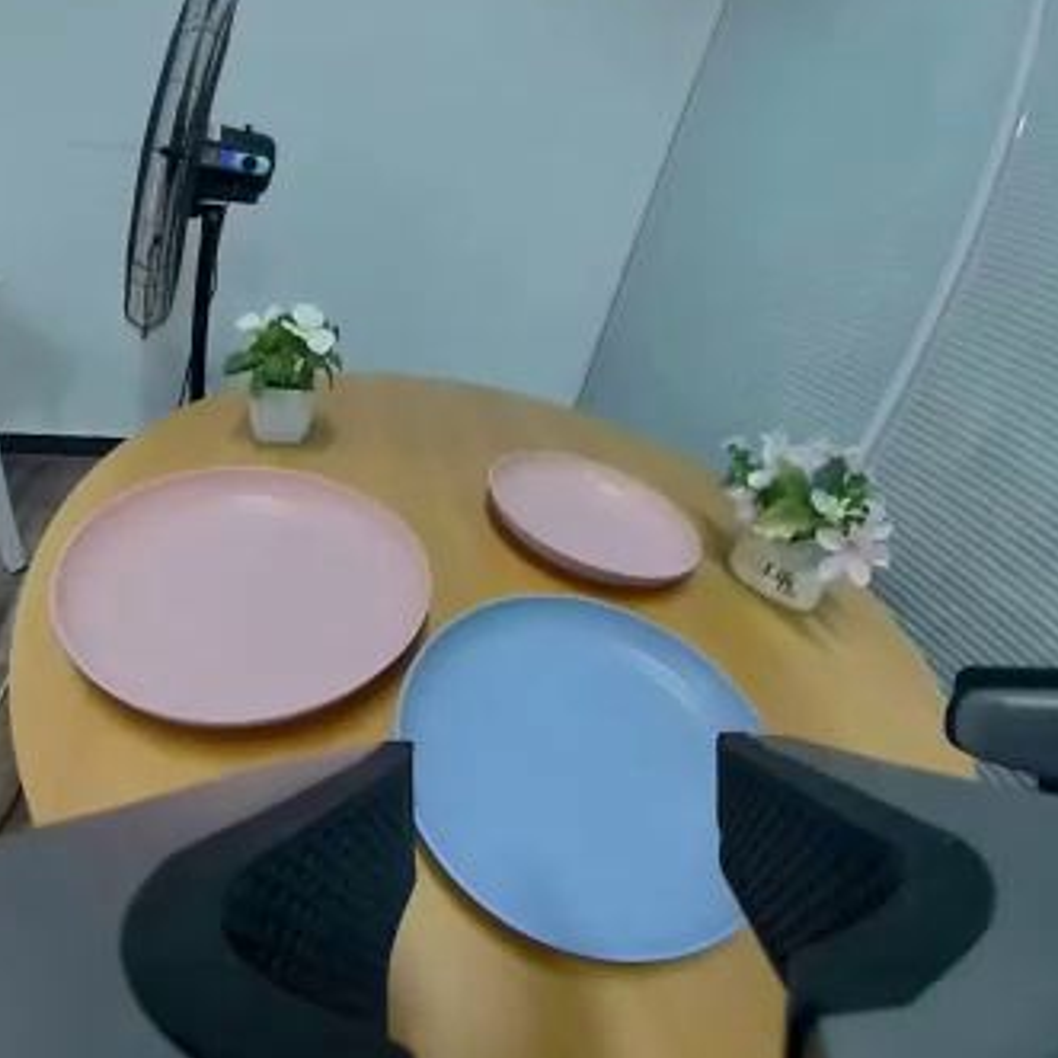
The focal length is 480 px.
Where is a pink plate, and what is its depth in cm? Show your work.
Position in the image: (589, 519)
Opposite edges: (491, 479), (696, 561)
Apparent span = √((696 - 491)² + (561 - 479)²) = 221 px
True span ≈ 24.1 cm
Depth = focal length · true span / apparent span = 480 · 24.1 / 221 = 52.3 cm
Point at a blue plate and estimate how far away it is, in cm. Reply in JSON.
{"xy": [560, 723], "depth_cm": 29.3}
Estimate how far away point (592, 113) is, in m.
1.33
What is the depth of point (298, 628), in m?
0.28
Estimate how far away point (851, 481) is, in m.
0.49
